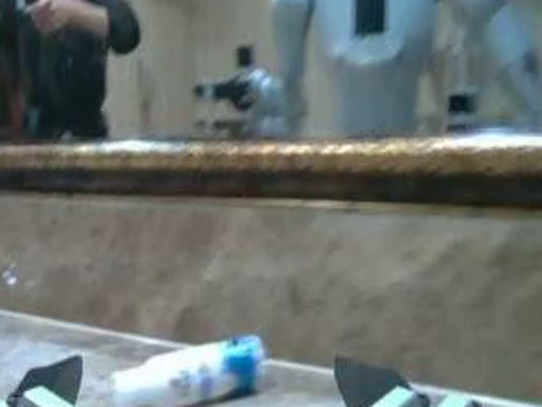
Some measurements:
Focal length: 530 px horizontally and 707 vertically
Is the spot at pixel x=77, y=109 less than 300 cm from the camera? Yes
